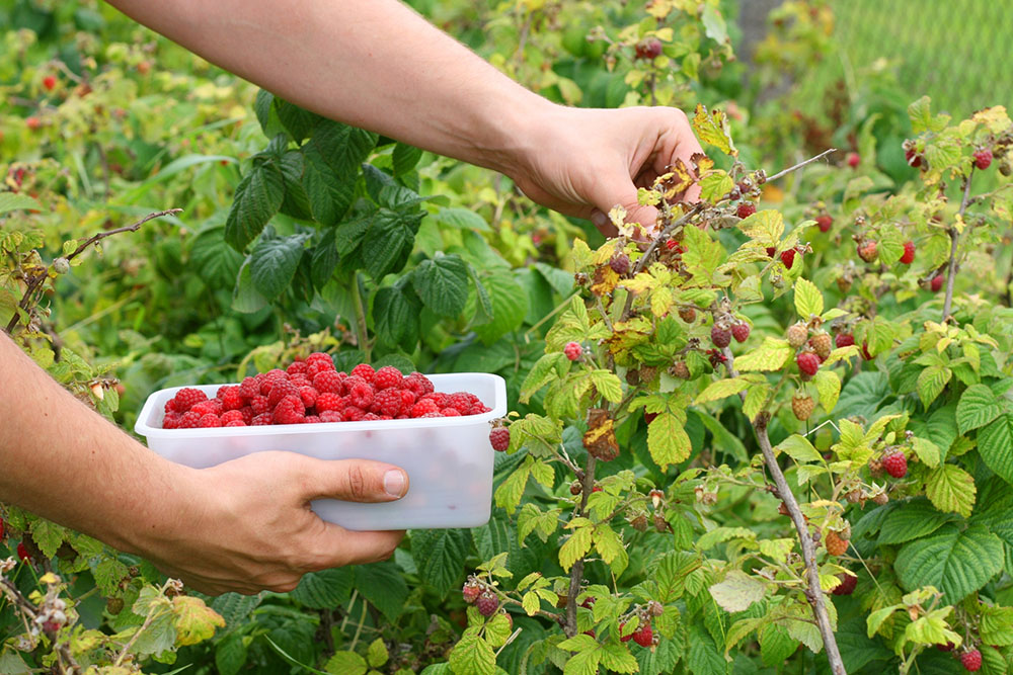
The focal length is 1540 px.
what is distance of the pile of raspberries to the camera
I need it in millimeters. Roughly is fine. Format: JSON
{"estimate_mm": 843}
does the camera sit more than 1300 millimetres from the white plastic container
Format: JSON
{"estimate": false}
Tell me how far into the scene the green leaf located at (950, 561) sits, measured from the camera. I need it in millimeters. Roughly is fine. Format: JSON
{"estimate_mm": 846}
What's the camera's distance to the surface at (460, 455)? I need it in millimeters. Roughly is fine. Format: JSON
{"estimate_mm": 831}
What distance separates the surface at (365, 500) from the camera? I need it in millimeters. Roughly is fine. Format: JSON
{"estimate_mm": 829}
Estimate the true distance between the pile of raspberries located at (317, 398) and the green leaf located at (950, 561). I need it in millimeters. Roughly is fine. Format: JSON
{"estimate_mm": 359}
What's the camera depth reading for the surface at (249, 545)? I need it in millimeters. Roughly is fine. Format: JSON
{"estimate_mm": 811}
From this vantage point, how far off is the surface at (381, 408)? I need it in millimeters. Roughly is fine. Format: JSON
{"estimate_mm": 837}
